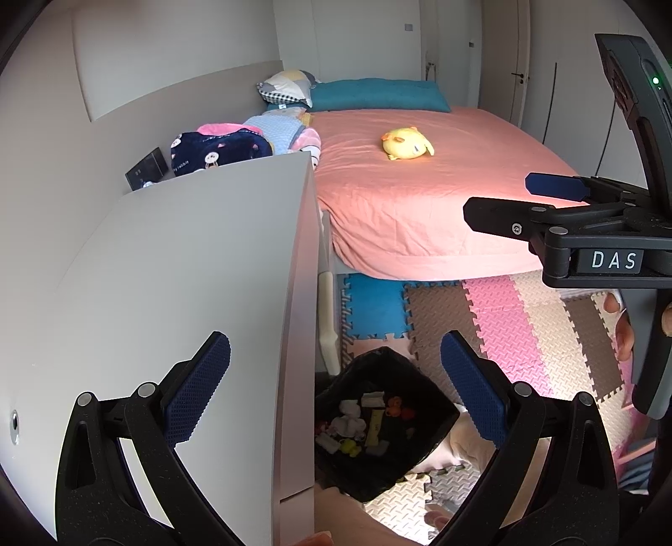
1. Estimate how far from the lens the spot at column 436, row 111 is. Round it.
163 centimetres
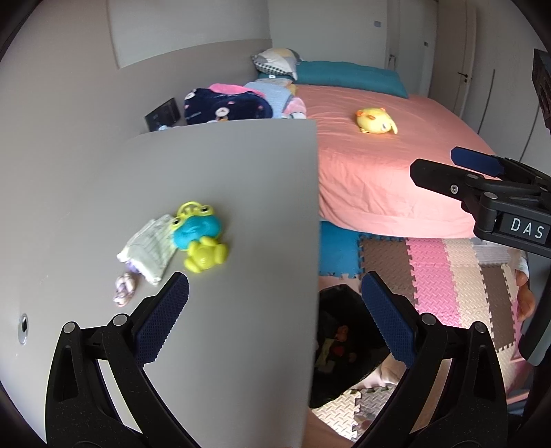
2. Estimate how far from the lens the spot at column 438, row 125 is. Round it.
108 centimetres
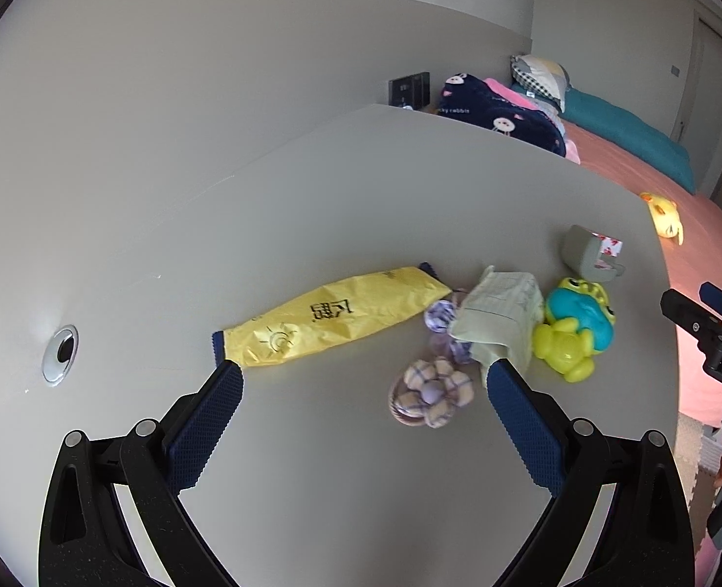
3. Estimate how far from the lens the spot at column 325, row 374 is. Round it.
17 centimetres
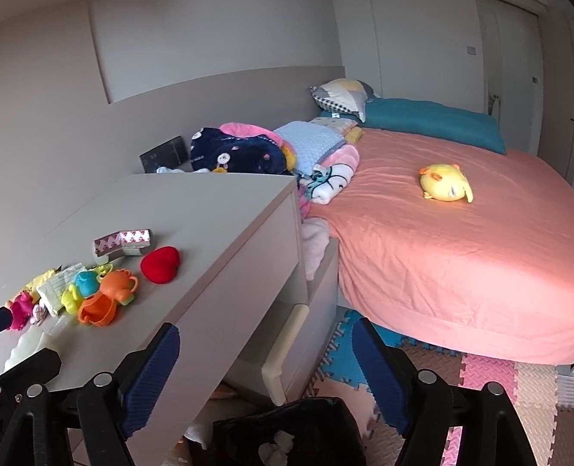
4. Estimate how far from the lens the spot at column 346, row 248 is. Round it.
82 centimetres
